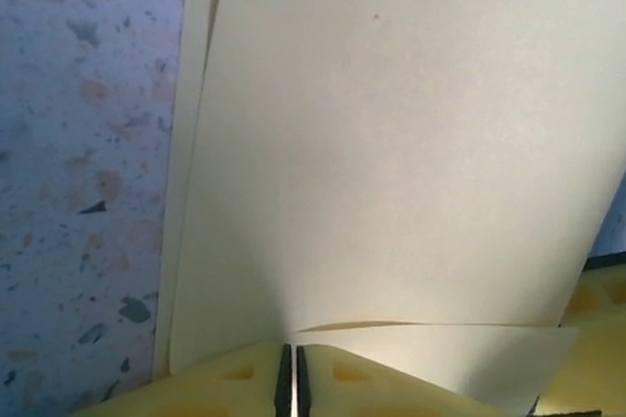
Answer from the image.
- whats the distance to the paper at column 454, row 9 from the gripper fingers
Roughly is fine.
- 0.07 metres.
